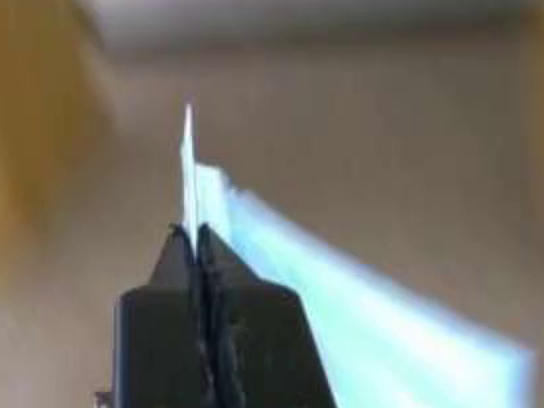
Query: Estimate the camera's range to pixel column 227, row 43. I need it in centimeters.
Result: 108.2 cm
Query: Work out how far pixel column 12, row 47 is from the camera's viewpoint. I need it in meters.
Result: 0.837 m
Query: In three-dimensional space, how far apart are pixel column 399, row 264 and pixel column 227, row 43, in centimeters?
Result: 52.6 cm
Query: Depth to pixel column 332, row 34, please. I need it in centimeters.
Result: 104.4 cm
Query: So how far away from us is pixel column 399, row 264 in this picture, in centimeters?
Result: 65.8 cm
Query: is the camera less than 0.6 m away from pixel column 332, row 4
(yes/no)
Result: no
